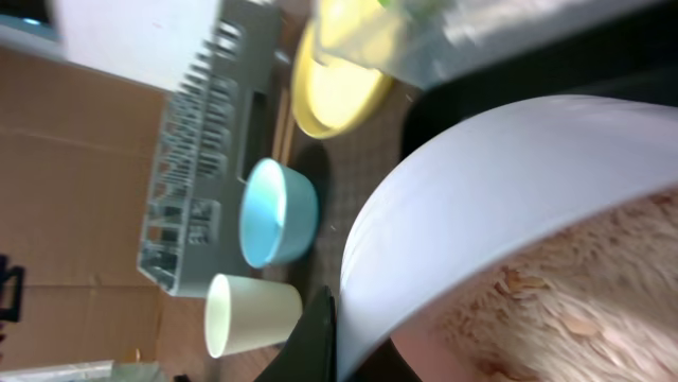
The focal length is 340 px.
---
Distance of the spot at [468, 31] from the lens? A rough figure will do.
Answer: 0.17 metres.
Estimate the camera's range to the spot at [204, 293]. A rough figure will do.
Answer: 0.47 metres.
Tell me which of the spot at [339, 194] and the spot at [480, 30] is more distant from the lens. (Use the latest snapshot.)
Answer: The spot at [339, 194].
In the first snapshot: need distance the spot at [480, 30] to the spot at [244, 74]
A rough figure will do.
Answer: 0.43 metres.
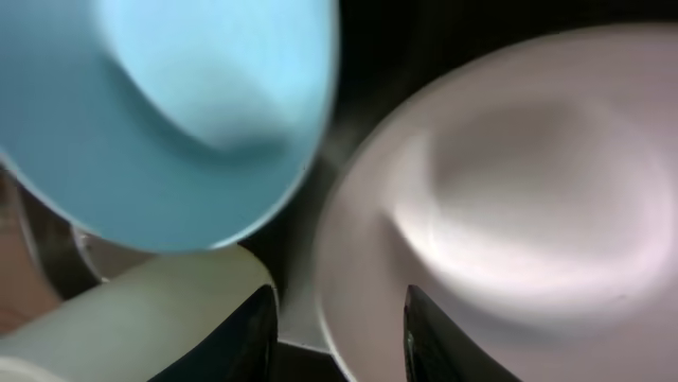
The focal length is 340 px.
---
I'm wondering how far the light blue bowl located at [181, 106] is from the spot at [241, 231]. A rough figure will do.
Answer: 0.07 metres.
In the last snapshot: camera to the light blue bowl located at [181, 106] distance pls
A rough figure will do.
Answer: 0.14 metres.
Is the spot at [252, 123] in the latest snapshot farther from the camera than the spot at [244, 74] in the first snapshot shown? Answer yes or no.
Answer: No.
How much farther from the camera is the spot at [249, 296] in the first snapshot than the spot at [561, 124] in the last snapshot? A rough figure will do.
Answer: 0.22 metres.
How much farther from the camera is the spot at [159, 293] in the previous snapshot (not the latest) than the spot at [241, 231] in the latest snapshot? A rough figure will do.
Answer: 0.93 metres.
